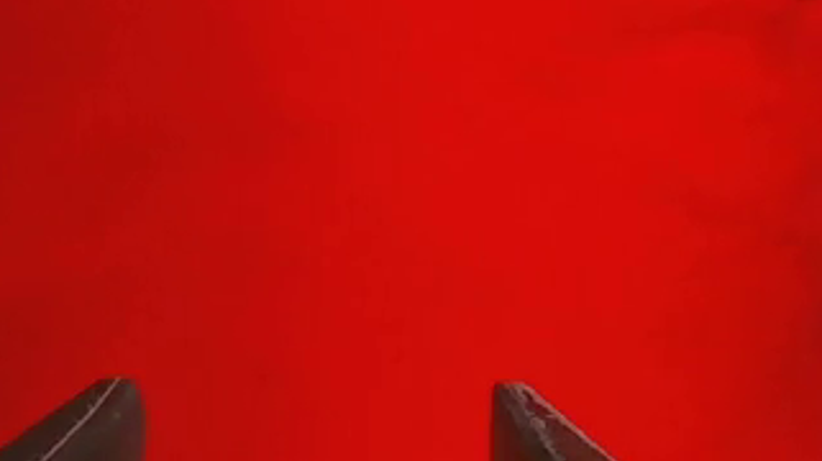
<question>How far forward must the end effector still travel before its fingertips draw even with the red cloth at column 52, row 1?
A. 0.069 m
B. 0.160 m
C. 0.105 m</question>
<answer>C.</answer>
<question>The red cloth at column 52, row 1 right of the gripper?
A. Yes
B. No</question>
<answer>B.</answer>
